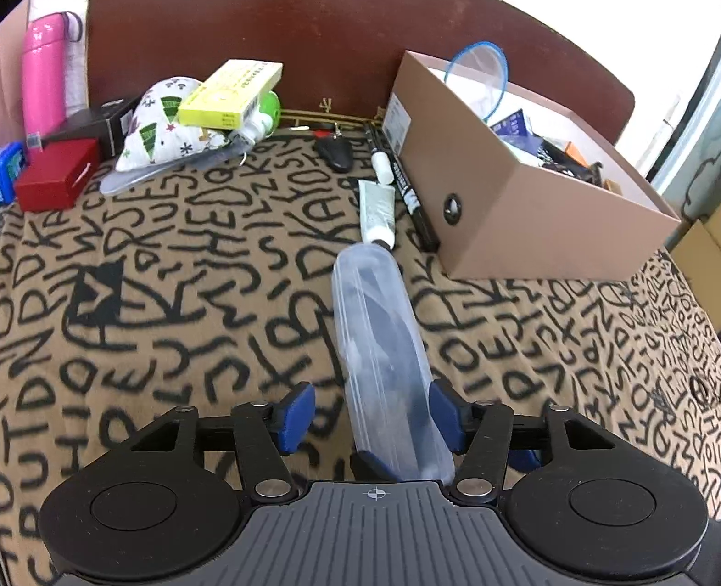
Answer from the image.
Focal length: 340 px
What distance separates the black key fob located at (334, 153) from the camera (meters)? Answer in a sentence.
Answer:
The z-distance from the camera to the black key fob located at (334, 153) is 0.336 m.
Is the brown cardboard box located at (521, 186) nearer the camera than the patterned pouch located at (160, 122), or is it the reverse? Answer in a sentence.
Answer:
Checking the brown cardboard box located at (521, 186) against the patterned pouch located at (160, 122), the one with less depth is the brown cardboard box.
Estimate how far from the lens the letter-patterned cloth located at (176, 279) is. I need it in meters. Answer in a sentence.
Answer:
The estimated depth of the letter-patterned cloth located at (176, 279) from the camera is 0.205 m.
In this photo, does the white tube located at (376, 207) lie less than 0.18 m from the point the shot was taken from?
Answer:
No
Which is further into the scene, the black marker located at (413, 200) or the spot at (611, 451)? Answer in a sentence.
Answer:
When the black marker located at (413, 200) and the spot at (611, 451) are compared by camera distance, the farther is the black marker located at (413, 200).
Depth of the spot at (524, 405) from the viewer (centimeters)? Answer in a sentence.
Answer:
The z-distance from the camera to the spot at (524, 405) is 20.6 cm.
